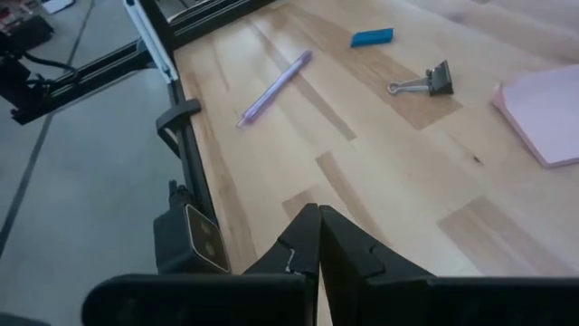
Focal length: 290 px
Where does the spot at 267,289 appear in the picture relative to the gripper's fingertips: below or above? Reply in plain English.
The spot at 267,289 appears below the gripper's fingertips in the picture.
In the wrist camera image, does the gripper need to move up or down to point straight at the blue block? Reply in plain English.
In the wrist camera image, pointing straight at the blue block requires the gripper to move up.
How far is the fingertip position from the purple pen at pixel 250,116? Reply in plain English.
Straight-line range from the fingertips to the purple pen: 0.230 m.
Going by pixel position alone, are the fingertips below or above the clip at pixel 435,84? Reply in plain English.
The fingertips appear below the clip at pixel 435,84 in the frame.
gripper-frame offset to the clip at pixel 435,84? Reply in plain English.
The gripper-frame move from the fingertips to the clip at pixel 435,84 is 0.121 m to the right, 0.031 m up and 0.178 m forward.
